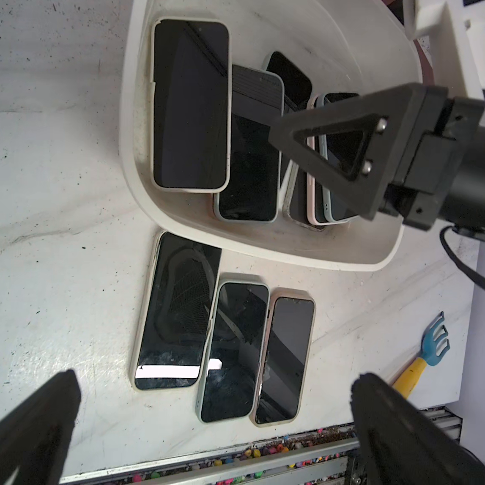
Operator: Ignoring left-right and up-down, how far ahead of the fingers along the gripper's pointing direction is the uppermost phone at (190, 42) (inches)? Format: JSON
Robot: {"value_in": 9.6}
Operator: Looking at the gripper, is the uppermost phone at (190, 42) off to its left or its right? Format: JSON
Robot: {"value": "left"}
